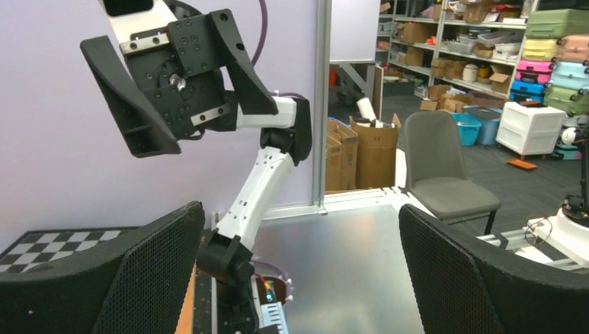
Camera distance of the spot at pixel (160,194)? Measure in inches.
32.8 in, roughly.
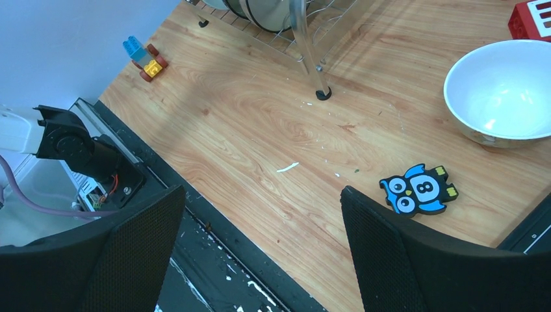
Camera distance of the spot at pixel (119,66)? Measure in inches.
29.6 in, roughly.
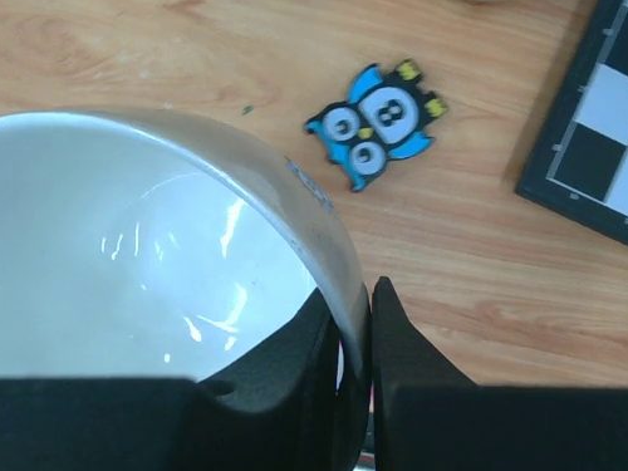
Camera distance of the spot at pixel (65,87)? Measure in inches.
12.3 in, roughly.
